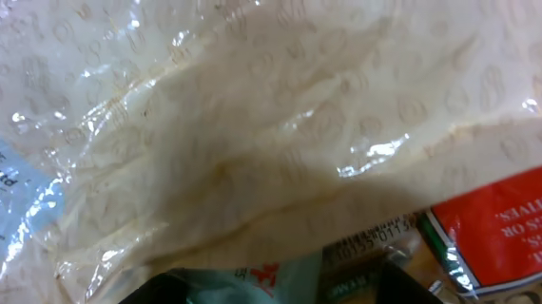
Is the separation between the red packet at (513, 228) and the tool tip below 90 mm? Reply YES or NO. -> YES.
